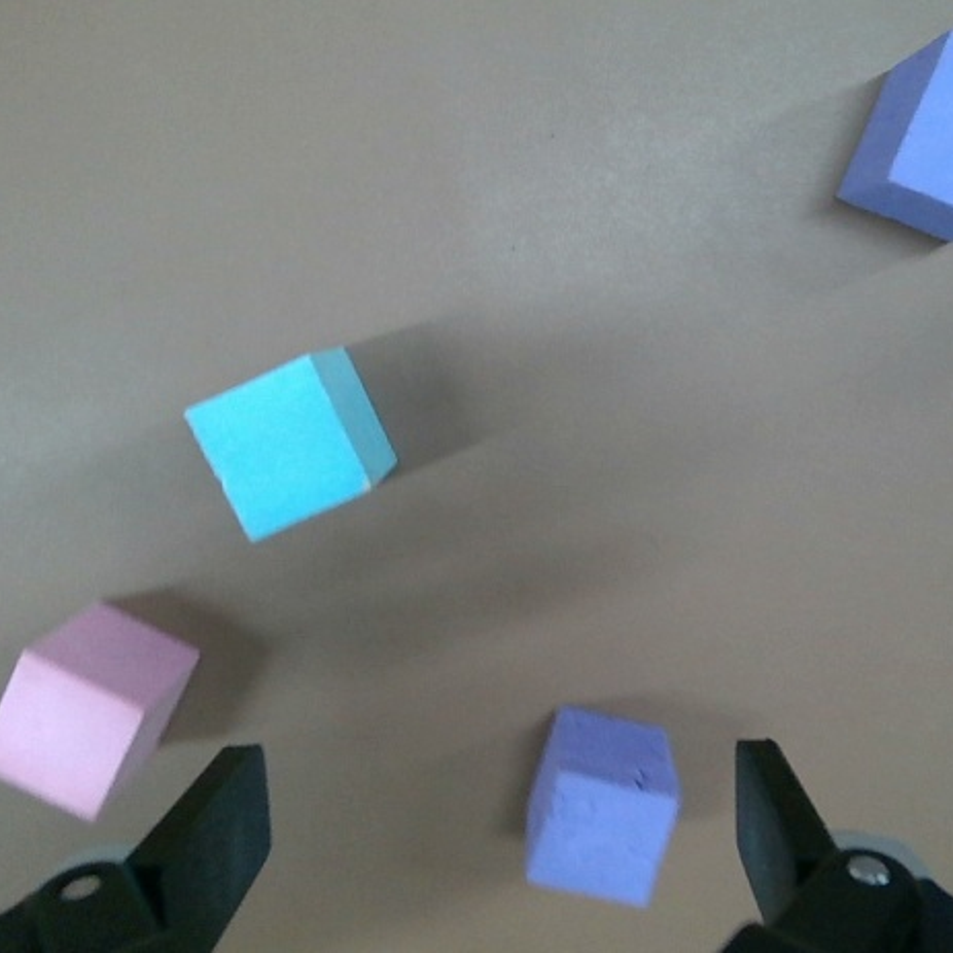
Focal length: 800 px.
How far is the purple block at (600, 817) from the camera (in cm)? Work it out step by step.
Physical size: about 8.5 cm
Opposite edges: (583, 895), (623, 718)
Size in the image = sqrt((623 - 583)^2 + (895 - 718)^2) = 181 px
Distance from the camera = focal length * physical size / size in the image = 800 * 8.5 / 181 = 37.6 cm
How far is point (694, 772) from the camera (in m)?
0.43
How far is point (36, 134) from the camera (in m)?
0.36
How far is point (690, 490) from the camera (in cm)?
39.5
